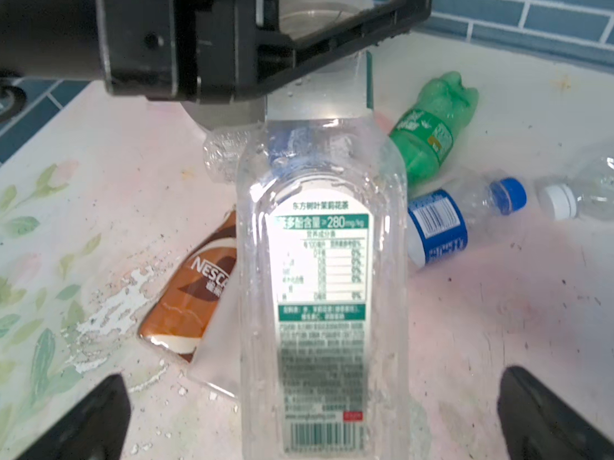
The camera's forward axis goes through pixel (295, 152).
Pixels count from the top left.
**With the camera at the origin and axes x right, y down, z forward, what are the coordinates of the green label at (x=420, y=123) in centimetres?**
[11.1, -4.8, 37.5]

